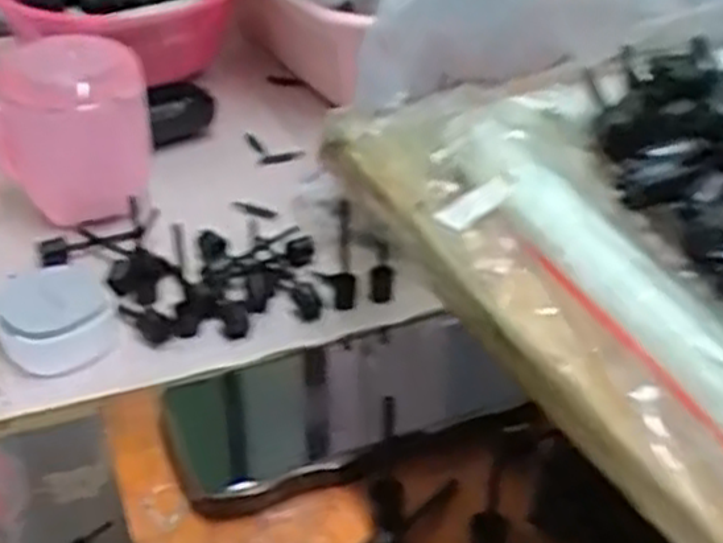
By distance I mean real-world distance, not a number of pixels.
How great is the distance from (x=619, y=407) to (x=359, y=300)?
28.1 cm

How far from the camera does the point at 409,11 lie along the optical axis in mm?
433

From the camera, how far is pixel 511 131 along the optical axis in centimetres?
34.2

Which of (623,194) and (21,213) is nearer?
(623,194)

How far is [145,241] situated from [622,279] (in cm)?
33.8

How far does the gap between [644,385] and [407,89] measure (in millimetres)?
289

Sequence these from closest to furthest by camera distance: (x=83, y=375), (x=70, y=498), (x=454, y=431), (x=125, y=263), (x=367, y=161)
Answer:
(x=367, y=161) < (x=454, y=431) < (x=83, y=375) < (x=125, y=263) < (x=70, y=498)

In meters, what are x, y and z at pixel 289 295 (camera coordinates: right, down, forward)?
(-0.039, 0.013, 0.520)

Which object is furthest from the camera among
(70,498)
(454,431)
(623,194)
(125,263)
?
(70,498)

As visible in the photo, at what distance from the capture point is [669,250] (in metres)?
0.289

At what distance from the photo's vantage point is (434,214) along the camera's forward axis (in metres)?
0.321

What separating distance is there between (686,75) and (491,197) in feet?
0.291

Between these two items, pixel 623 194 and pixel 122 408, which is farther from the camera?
pixel 122 408

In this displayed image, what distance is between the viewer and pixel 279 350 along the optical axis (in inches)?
18.11

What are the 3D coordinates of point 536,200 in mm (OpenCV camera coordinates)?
(56, -23, 309)

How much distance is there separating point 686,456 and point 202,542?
0.219m

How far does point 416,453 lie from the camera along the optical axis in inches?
16.28

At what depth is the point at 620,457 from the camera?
9.18 inches

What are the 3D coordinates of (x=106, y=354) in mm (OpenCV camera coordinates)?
(-127, 41, 478)

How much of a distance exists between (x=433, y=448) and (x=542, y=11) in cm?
23.7

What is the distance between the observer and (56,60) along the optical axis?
538 mm

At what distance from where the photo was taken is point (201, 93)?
0.668 metres

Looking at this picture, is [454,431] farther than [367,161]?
Yes
